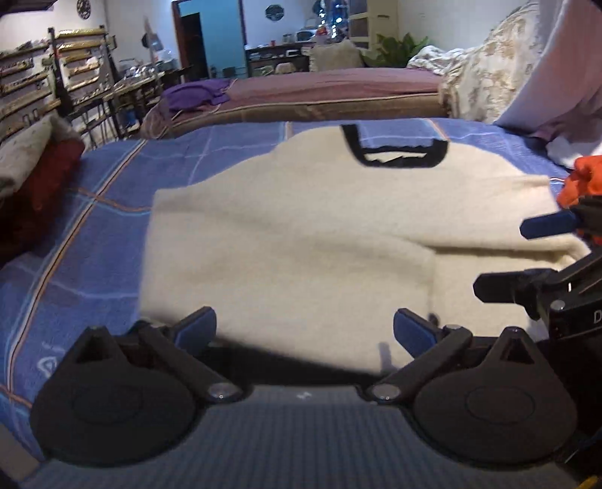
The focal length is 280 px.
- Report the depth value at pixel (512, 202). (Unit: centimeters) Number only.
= 29.3
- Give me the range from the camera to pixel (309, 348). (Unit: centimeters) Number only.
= 19.6
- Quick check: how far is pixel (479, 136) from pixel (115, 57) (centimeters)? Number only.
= 540.8
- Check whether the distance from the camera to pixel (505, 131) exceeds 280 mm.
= yes
